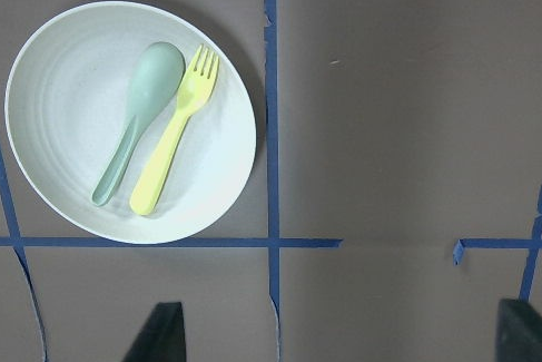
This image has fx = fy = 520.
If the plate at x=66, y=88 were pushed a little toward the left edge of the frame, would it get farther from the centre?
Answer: yes
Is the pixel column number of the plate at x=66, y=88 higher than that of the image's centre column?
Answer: no
